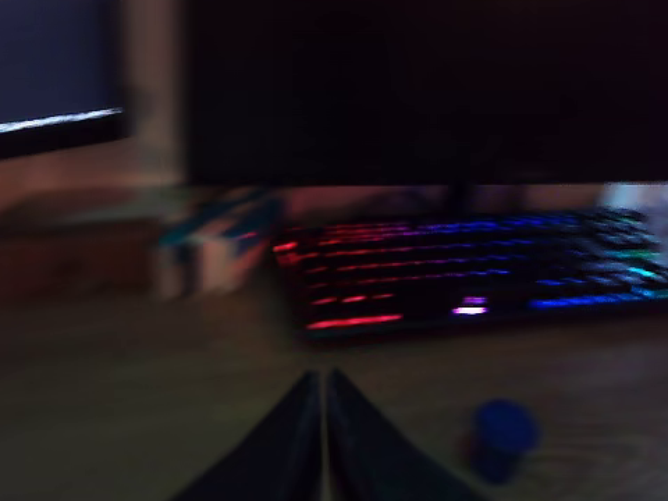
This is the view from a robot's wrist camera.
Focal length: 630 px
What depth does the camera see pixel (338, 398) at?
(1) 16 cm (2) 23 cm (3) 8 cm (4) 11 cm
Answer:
4
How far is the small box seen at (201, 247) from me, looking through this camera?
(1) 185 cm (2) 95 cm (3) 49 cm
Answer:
3
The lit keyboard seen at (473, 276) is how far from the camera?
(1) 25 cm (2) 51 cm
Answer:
2
